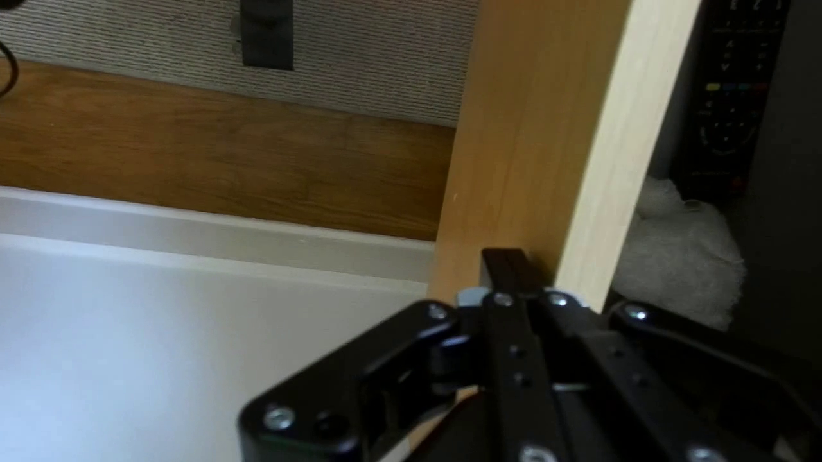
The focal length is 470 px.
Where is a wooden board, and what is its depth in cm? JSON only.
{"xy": [112, 136], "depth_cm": 74.6}
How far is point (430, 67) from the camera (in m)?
0.76
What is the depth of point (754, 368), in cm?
9.8
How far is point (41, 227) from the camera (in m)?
0.67
